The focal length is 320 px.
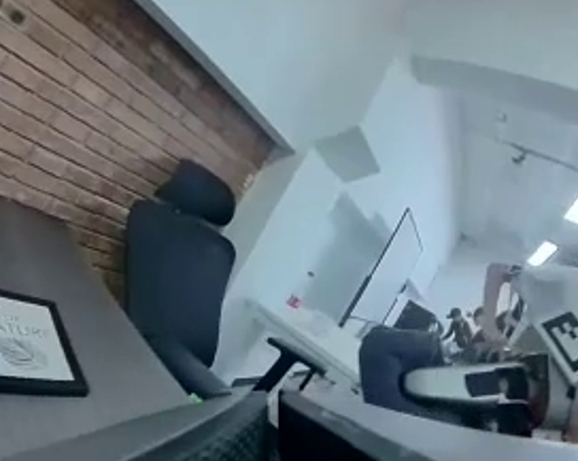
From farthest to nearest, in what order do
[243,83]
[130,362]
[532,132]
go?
[532,132] > [243,83] > [130,362]

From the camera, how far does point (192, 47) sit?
0.88 m

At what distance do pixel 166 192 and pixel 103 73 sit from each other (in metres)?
0.43

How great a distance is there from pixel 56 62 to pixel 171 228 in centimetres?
62.4

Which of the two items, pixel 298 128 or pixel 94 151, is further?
pixel 298 128

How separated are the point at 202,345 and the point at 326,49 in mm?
1305

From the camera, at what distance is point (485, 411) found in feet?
0.69

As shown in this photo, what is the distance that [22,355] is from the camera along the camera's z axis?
1.011 ft

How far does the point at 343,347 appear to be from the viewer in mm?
1362

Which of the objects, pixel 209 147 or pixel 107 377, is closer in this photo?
pixel 107 377

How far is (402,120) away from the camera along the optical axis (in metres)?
1.61

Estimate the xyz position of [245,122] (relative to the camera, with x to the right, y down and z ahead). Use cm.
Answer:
(-18.1, -45.9, 130.8)

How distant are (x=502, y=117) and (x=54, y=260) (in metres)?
3.52

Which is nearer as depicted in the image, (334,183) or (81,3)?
(81,3)

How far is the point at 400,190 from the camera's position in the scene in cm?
246.5

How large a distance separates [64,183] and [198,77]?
58.0 cm

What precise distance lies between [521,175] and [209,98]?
11.874 feet

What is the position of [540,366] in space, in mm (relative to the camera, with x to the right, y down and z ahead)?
(199, 105, 206)

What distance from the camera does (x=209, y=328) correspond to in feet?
3.81

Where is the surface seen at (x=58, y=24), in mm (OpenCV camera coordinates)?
(-606, -558, 653)

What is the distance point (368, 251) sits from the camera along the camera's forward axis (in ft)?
7.92

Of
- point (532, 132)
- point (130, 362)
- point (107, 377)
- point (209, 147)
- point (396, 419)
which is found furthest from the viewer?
point (532, 132)

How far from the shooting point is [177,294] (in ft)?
3.42
